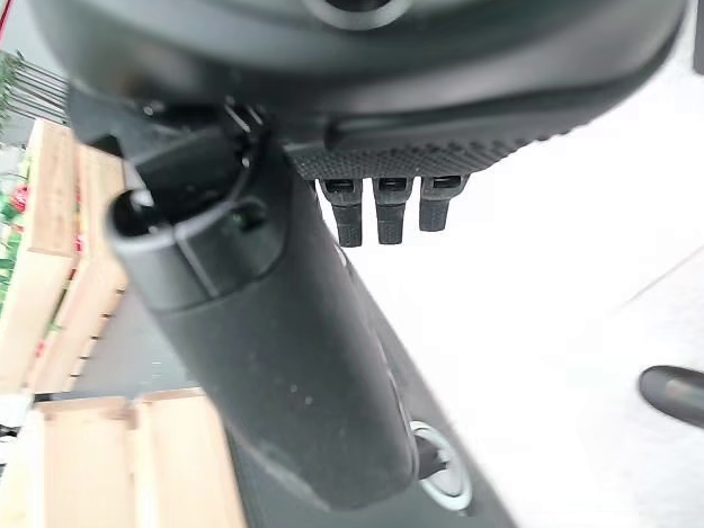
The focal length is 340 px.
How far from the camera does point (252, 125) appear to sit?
54 mm

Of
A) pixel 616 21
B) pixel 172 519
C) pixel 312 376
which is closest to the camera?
pixel 616 21

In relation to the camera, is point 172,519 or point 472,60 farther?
point 172,519

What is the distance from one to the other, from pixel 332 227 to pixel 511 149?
0.397 feet

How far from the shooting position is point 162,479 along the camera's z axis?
28.7 centimetres

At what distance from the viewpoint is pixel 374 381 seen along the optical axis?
3.24 inches

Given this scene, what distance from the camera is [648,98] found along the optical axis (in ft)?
1.53

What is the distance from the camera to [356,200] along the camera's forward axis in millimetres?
136

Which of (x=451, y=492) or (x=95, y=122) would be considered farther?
(x=451, y=492)

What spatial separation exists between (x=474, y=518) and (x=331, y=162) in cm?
59.2

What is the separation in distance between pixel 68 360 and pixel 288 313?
803 millimetres

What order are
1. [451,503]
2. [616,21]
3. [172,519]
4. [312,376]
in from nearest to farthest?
[616,21] → [312,376] → [172,519] → [451,503]

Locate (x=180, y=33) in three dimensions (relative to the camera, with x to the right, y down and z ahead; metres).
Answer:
(-0.020, -0.027, 0.040)

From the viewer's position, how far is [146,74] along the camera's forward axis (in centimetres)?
4.4

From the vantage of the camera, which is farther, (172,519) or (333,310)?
(172,519)

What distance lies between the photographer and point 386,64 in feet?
0.15

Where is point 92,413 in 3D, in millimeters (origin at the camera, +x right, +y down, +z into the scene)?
(-231, 133, 292)

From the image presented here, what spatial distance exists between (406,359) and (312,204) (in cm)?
60.9

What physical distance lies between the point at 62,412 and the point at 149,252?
0.34 metres

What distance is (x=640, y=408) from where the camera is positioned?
431mm

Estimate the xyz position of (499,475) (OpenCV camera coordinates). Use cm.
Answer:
(22.0, 31.7, 49.8)

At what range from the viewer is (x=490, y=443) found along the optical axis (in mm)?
514

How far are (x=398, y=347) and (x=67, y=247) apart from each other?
0.60m
